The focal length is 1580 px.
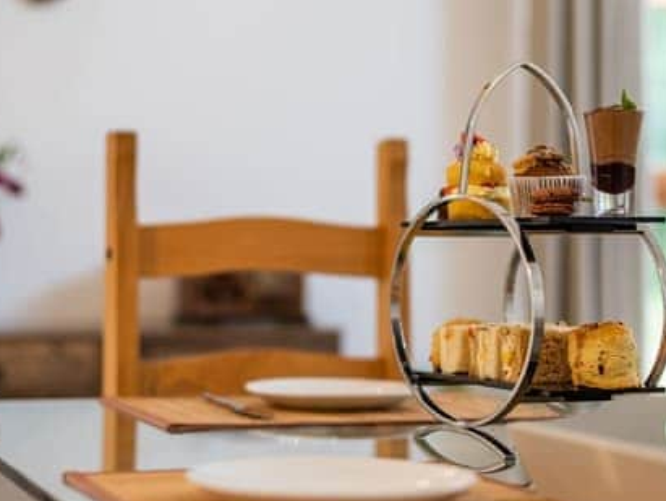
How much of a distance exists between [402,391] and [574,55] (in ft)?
7.98

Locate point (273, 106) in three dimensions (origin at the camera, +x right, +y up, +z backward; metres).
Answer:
(-0.15, 0.36, -3.99)

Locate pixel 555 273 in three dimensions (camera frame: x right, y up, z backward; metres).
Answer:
(0.57, -0.06, -4.04)

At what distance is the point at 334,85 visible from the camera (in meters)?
4.05

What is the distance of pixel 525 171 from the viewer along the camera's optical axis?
1.37m

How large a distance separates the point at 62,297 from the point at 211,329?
43 centimetres

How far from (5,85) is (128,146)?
1.88m

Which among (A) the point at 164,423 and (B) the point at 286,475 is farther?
(A) the point at 164,423

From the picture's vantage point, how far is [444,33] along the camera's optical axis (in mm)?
4166

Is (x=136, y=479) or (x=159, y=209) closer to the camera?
(x=136, y=479)

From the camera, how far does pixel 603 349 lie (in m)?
1.30

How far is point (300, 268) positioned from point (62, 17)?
1.87 meters

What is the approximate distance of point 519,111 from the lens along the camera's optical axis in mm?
4149

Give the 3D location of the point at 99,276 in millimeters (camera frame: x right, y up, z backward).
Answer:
(-566, -63, -3832)

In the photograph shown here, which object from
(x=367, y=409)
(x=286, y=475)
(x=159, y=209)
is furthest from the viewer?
(x=159, y=209)

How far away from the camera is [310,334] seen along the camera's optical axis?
3636 mm

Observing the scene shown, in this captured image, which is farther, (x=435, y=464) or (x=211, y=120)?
(x=211, y=120)

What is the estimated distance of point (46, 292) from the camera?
12.4 ft

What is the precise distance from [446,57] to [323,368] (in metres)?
2.16

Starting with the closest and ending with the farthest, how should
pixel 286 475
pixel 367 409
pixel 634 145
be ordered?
pixel 286 475
pixel 634 145
pixel 367 409

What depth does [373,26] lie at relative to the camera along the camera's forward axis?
13.4 feet

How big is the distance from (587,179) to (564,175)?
0.11 meters

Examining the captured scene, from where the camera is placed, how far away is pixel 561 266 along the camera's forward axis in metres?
4.05
